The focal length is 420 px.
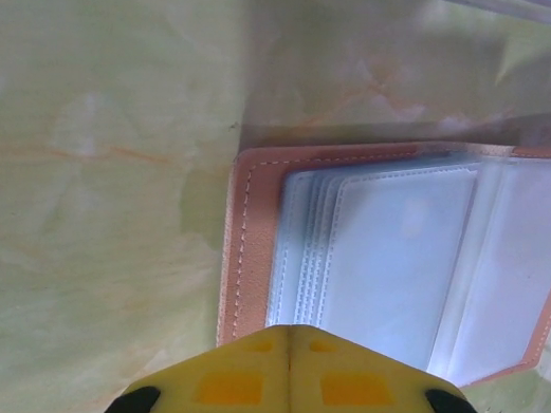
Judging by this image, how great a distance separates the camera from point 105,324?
0.303 feet

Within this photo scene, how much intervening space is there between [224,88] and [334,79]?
0.095 feet

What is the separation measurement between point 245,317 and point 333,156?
0.045 m

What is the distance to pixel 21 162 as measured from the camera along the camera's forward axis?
7.2 centimetres

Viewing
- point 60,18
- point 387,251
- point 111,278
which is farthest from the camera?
point 387,251

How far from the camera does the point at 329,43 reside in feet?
0.312

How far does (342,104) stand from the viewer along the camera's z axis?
0.103 metres

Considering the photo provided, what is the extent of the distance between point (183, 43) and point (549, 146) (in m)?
0.158

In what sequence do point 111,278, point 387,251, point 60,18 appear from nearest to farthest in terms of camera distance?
point 60,18
point 111,278
point 387,251

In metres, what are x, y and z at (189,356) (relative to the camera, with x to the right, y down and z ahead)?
(-0.022, 0.038, 0.108)

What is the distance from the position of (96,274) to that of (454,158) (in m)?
0.100

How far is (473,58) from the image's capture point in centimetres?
12.3

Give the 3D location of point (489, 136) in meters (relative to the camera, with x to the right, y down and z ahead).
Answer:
(0.075, -0.024, 0.142)

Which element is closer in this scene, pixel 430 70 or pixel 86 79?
pixel 86 79

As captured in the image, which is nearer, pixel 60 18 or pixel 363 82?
pixel 60 18

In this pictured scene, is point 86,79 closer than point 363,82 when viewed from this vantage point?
Yes

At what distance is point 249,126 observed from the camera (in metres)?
0.093

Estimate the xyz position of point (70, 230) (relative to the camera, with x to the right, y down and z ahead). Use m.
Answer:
(-0.040, 0.005, 0.081)

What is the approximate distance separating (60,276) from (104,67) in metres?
0.042

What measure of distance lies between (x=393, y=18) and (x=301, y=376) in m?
0.086

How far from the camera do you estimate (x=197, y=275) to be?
100 mm

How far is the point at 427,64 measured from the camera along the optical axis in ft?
0.374

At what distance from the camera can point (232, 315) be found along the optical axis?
0.103m
